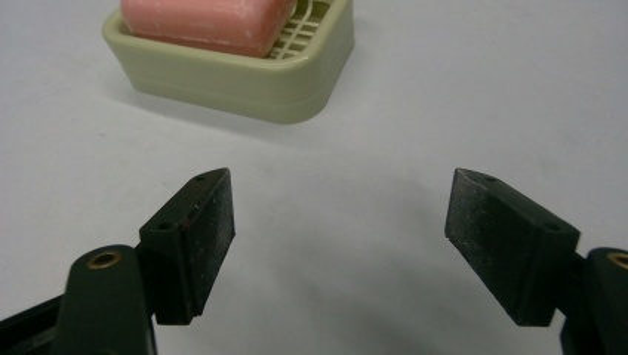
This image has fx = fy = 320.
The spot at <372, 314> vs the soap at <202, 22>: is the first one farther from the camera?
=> No
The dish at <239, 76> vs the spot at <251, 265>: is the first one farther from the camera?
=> Yes
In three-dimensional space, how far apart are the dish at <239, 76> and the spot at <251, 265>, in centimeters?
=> About 8.4 centimeters apart.
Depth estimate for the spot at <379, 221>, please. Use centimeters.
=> I'd estimate 13.2 centimeters.
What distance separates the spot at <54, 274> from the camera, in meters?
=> Approximately 0.132 meters.
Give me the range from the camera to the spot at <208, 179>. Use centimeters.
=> Roughly 8.9 centimeters.
